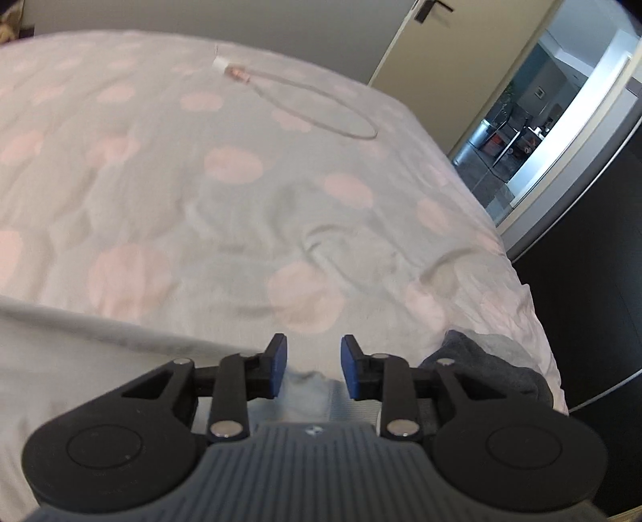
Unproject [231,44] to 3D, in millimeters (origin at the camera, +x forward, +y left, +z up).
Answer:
(678, 256, 674)

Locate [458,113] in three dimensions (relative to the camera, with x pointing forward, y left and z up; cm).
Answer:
(155.2, -89.0, 99.4)

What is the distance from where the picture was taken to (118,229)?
0.709ft

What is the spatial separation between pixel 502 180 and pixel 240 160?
347.8cm

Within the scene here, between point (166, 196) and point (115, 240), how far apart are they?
7.1cm

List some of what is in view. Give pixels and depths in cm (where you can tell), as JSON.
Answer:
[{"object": "bright doorway", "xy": [541, 120], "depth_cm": 254.2}, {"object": "door", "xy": [461, 60], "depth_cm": 125.1}, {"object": "sheet", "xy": [200, 200], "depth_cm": 27.0}, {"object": "light grey garment", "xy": [100, 361], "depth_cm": 15.5}, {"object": "dark grey cloth", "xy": [481, 366]}, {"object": "white cable", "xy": [321, 96]}]

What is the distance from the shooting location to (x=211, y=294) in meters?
0.220

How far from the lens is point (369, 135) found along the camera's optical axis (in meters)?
0.530

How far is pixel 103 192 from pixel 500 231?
1650 mm

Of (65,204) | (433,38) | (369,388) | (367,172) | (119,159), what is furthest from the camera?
(433,38)

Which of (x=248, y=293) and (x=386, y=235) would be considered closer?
(x=248, y=293)

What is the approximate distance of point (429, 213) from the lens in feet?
1.404

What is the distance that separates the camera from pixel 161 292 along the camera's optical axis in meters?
0.203

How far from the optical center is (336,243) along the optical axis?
0.305m

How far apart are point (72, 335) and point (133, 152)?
0.718ft

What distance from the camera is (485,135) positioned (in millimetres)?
3125

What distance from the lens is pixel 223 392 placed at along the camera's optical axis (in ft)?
0.234
